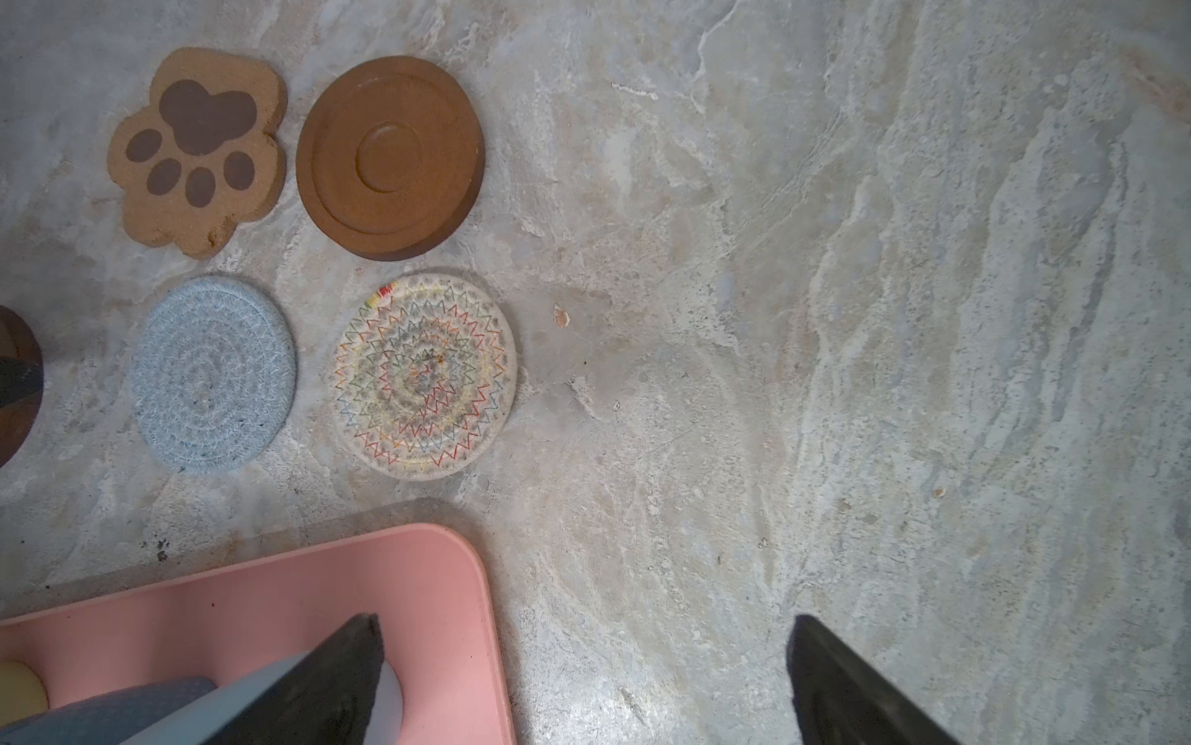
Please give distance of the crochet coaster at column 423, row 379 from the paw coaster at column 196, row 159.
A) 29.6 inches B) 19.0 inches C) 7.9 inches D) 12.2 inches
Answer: C)
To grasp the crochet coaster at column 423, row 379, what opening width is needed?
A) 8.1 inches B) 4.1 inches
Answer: B)
